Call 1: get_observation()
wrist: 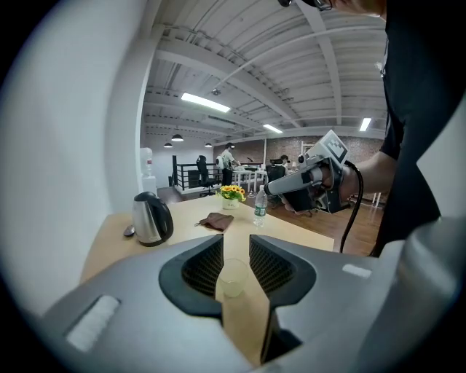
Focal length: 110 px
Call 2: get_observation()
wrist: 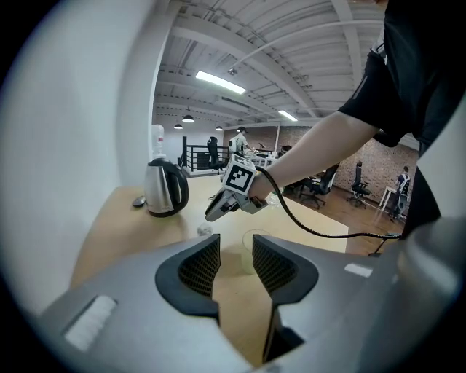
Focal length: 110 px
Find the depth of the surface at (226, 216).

I'd estimate 1.5 ft.

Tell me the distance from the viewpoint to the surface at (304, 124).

I'd estimate 12.8 ft.

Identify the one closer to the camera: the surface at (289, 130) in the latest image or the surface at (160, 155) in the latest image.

The surface at (160, 155) in the latest image is closer to the camera.

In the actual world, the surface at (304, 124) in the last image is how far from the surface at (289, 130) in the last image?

About 2.4 ft, straight-line.

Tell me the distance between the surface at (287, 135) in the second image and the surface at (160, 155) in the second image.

I get 16.6 ft.

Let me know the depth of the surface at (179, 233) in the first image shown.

Around 1.6 ft.

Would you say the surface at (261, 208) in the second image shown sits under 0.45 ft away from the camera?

no

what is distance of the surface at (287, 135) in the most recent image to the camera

Around 15.0 ft.

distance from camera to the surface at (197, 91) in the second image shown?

About 10.2 ft from the camera.

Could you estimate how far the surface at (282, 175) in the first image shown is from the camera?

I'd estimate 8.3 ft.

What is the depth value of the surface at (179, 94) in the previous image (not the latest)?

Roughly 7.6 ft.

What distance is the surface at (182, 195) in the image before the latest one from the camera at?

Around 10.9 ft.

